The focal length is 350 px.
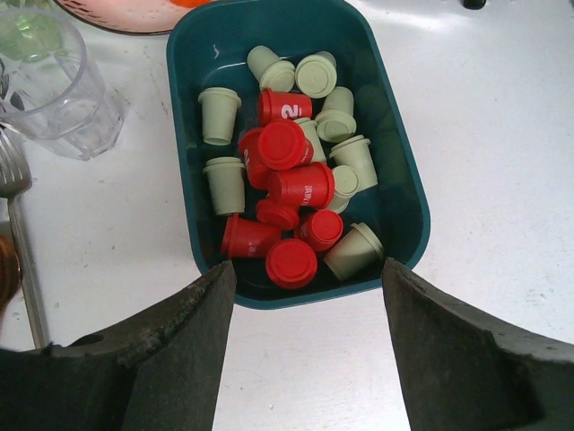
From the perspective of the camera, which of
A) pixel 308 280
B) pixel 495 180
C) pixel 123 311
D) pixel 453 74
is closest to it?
pixel 308 280

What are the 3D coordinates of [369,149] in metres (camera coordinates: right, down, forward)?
(0.071, -0.059, 0.307)

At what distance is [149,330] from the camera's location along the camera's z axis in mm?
78

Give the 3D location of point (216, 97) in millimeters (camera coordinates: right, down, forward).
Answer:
(-59, -100, 292)

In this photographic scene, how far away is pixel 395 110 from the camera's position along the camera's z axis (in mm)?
266

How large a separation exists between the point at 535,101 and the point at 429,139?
0.411 feet

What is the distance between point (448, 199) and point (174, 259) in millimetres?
248

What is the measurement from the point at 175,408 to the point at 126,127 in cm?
29.3

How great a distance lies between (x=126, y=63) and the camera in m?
0.334

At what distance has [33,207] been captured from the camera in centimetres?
29.3

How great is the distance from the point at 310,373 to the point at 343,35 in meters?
0.285

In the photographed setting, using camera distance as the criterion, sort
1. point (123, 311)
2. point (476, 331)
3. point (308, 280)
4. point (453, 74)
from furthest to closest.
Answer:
point (453, 74) → point (123, 311) → point (308, 280) → point (476, 331)

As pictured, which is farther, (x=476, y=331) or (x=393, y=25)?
(x=393, y=25)

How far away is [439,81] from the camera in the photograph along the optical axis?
1.152ft

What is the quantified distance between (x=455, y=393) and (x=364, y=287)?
15.0cm

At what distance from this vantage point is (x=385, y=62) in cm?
35.2

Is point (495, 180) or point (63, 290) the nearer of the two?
point (63, 290)

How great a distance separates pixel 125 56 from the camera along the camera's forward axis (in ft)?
1.100

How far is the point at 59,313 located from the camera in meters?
0.273

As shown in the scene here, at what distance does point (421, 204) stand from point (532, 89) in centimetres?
22.7

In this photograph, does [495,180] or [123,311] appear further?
[495,180]

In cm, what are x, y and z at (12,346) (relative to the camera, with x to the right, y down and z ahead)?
(-20.9, 9.8, 26.4)

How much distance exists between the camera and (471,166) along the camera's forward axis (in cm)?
32.9
